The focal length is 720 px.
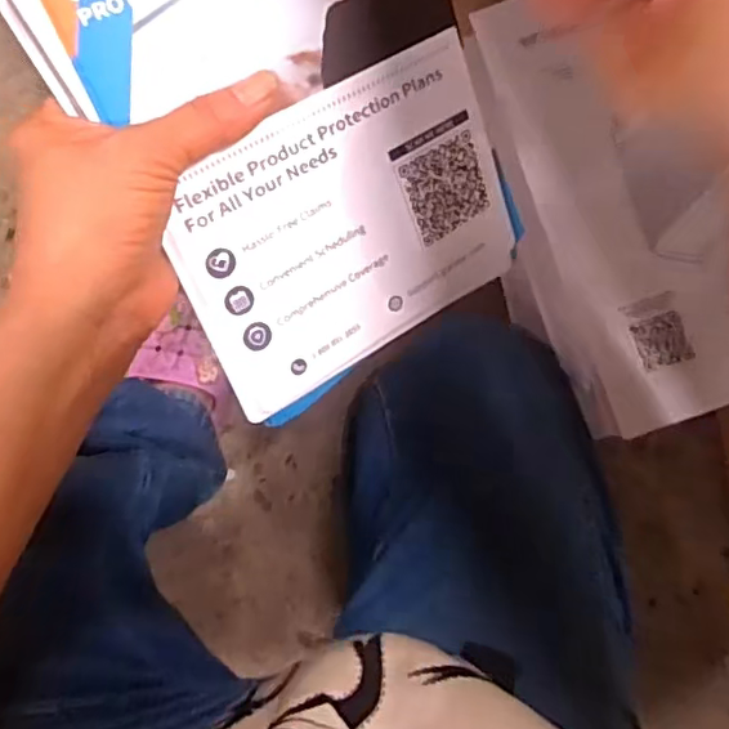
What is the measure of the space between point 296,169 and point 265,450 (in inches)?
18.48

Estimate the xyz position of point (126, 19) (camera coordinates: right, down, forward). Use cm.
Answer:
(-8.7, -12.7, 24.4)

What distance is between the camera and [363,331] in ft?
1.08

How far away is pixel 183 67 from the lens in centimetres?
25.9

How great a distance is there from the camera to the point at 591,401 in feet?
1.58

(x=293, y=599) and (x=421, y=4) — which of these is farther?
(x=293, y=599)

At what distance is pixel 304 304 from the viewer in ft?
1.02

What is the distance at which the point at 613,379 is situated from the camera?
469mm

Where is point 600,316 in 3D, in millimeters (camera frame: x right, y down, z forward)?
(150, -35, 471)

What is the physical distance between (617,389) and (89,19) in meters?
0.37

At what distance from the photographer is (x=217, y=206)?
0.28 meters

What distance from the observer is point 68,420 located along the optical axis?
251mm

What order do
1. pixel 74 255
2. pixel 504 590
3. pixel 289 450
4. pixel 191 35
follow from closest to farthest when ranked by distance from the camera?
pixel 74 255 → pixel 191 35 → pixel 504 590 → pixel 289 450

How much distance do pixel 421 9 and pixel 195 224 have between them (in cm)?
13.3

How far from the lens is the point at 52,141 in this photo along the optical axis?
248mm

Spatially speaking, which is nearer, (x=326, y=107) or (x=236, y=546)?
(x=326, y=107)

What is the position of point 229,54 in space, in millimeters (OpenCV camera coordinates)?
(-53, -121, 263)

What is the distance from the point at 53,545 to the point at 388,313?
215 millimetres

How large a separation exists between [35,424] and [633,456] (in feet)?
1.98

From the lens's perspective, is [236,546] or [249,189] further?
[236,546]

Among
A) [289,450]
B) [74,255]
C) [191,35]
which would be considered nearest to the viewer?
[74,255]

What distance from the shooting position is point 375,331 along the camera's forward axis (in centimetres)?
33.3

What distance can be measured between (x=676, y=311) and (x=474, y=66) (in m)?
0.20
